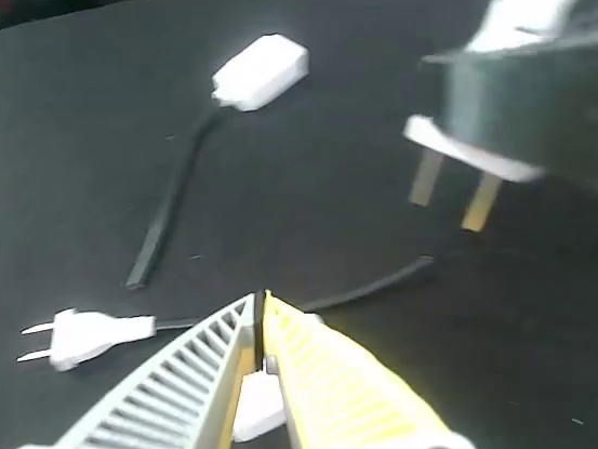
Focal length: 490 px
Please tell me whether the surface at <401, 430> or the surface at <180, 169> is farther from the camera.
the surface at <180, 169>

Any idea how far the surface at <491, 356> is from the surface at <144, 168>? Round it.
~0.20m

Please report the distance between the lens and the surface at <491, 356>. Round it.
~0.21m

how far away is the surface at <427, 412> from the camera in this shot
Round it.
~0.09m

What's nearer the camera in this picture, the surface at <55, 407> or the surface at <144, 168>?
the surface at <55, 407>

